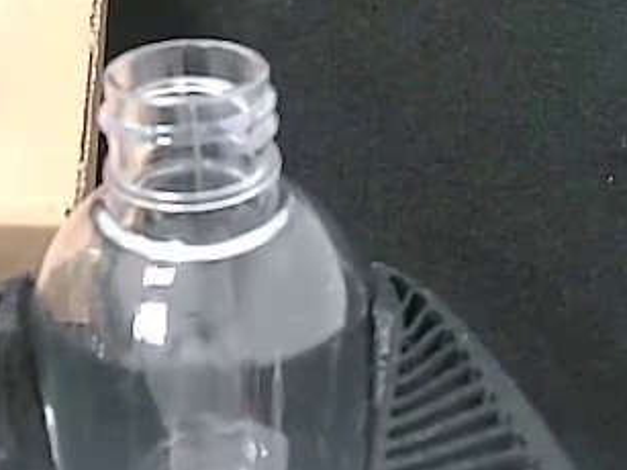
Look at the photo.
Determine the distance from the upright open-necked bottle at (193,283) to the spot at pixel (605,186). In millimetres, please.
roughly 173 millimetres
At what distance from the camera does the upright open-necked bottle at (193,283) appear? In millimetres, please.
roughly 107 millimetres
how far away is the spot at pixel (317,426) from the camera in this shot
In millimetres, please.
roughly 115 millimetres
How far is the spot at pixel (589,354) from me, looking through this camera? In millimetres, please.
roughly 234 millimetres
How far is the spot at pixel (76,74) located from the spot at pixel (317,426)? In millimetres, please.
roughly 164 millimetres
